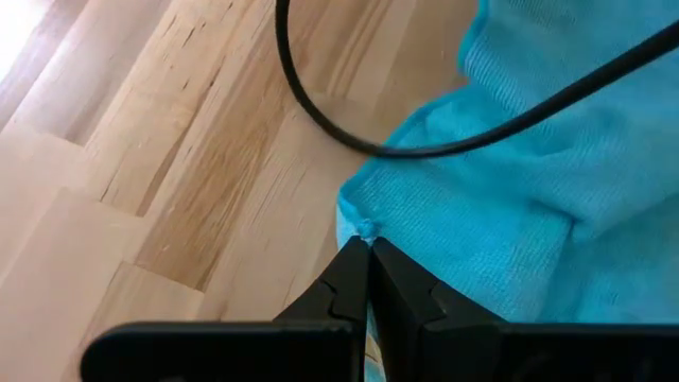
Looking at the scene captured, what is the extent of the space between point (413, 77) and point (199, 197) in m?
0.130

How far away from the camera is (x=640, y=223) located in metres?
0.164

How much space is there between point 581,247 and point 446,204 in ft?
0.218

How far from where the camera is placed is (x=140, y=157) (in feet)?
0.573

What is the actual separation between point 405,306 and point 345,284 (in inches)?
0.52

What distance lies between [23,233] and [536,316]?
0.239 meters

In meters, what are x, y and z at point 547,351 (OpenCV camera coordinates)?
(0.021, 0.016, 0.035)

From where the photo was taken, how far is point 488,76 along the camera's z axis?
6.56 inches

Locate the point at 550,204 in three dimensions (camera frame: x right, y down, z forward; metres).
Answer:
(0.095, 0.005, 0.155)

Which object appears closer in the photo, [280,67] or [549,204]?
[549,204]

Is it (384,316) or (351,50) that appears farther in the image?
(351,50)

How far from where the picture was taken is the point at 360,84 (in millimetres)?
189

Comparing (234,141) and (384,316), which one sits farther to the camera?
(234,141)

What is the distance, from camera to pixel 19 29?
7.48 inches

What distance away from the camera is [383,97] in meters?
0.187

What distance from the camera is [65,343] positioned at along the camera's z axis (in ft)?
0.502

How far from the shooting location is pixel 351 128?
0.597ft
